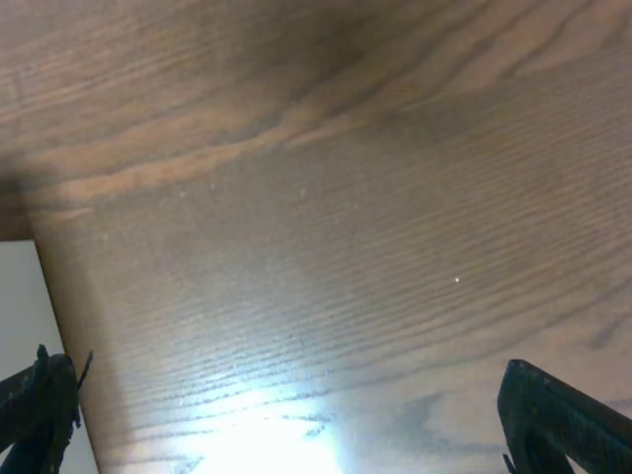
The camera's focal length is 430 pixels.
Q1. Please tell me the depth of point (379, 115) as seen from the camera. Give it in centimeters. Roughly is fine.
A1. About 28 cm.

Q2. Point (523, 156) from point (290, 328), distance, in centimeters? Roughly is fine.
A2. Approximately 19 cm.

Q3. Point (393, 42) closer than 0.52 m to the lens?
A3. yes

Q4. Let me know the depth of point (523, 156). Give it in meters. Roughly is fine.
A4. I'd say 0.28 m.

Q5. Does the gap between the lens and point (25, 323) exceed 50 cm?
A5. no

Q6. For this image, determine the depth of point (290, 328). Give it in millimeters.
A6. It's 285 mm away.

